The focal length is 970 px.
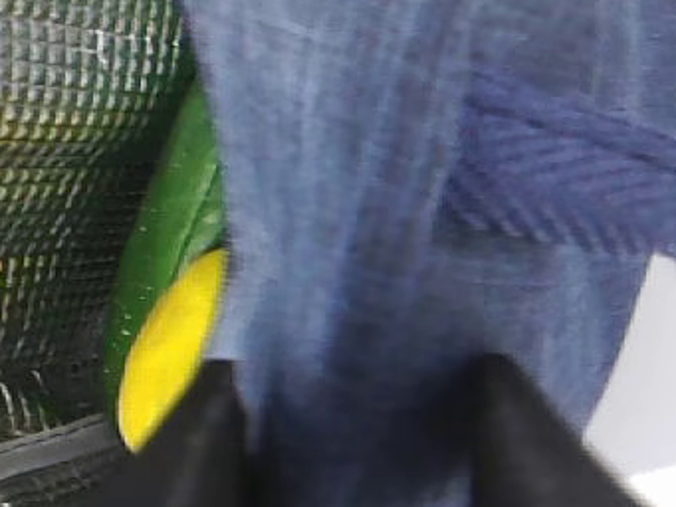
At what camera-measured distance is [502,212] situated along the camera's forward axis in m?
0.106

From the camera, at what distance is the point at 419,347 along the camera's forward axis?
0.106 meters

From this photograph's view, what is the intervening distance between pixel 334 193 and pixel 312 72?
1.3cm

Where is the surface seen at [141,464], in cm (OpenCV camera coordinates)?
(-1.9, 2.0, 9.4)

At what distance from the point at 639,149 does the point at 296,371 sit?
0.045 metres

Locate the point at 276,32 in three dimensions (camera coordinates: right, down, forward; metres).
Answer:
(-0.006, -0.023, 0.101)

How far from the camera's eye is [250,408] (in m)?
0.106

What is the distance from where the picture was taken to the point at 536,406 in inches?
4.08

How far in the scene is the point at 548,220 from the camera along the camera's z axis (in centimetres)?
10.8

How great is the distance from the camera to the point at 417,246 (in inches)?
4.01

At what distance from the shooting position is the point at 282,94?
0.102 meters

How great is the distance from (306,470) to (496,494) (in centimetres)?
2.1

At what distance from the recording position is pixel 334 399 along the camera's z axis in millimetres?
104

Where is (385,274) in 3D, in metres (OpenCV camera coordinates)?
(0.005, 0.002, 0.101)

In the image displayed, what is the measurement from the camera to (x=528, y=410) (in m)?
0.103
